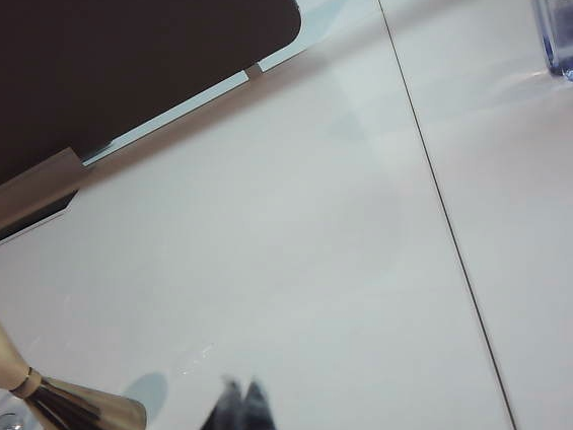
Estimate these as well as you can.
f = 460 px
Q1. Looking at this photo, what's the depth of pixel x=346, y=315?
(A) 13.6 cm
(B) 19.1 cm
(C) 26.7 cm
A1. (C) 26.7 cm

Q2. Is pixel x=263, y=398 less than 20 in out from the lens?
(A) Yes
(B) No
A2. (A) Yes

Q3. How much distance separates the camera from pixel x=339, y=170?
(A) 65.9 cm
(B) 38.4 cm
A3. (B) 38.4 cm

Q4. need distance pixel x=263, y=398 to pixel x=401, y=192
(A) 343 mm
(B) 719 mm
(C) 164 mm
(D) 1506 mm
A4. (C) 164 mm

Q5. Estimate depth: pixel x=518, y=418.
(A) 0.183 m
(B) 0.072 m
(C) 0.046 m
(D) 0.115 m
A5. (A) 0.183 m

